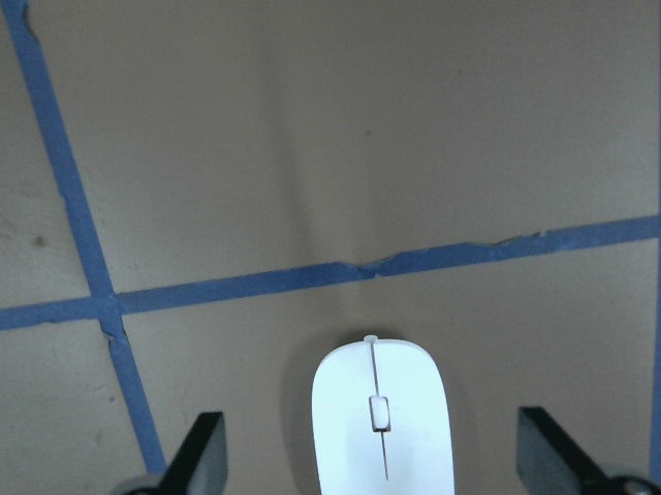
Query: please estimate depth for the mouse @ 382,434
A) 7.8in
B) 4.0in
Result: A) 7.8in
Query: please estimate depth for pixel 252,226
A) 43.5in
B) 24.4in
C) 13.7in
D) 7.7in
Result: D) 7.7in
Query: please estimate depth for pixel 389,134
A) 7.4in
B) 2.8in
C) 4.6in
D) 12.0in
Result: A) 7.4in
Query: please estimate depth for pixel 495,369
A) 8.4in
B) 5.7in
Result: A) 8.4in
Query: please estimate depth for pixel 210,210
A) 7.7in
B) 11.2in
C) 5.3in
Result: A) 7.7in
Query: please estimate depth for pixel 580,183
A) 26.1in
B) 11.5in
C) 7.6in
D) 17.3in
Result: C) 7.6in
